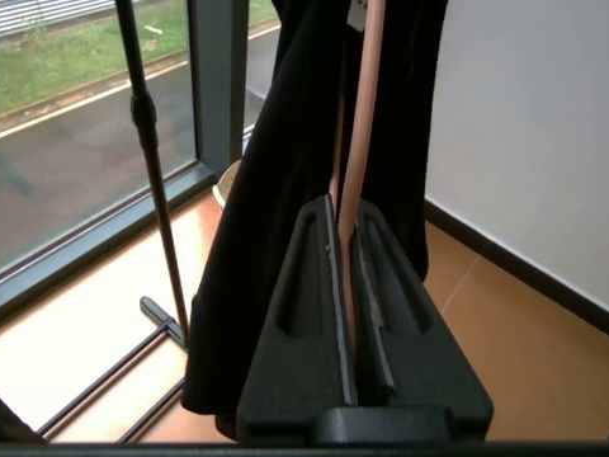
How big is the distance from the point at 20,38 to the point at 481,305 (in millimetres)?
1510

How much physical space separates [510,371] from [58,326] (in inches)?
52.83

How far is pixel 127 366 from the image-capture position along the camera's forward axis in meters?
1.11

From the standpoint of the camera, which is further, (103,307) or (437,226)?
(437,226)

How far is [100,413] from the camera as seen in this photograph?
1.03 meters

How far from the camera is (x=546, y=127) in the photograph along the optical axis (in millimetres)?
1220

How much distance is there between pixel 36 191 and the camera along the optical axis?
117.2 centimetres

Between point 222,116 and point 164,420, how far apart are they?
35.81 inches

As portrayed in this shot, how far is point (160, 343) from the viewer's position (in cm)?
116.6

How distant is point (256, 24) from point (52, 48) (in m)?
0.61

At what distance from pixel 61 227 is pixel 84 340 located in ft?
1.27

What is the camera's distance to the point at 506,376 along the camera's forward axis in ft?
4.05

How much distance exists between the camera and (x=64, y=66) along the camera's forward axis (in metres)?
1.03

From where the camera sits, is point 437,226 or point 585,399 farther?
point 437,226

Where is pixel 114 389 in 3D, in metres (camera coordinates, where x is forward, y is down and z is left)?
(1.071, 0.420, 0.497)

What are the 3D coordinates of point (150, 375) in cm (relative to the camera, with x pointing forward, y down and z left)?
(110.5, 39.5, 41.6)

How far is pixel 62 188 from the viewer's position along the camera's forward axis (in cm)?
123.4

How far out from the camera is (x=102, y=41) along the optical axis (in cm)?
107.0

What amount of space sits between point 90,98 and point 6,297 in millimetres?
608

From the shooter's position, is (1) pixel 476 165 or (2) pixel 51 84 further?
(1) pixel 476 165

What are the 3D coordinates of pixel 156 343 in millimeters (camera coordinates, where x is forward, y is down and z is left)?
(1166, 326, 420)
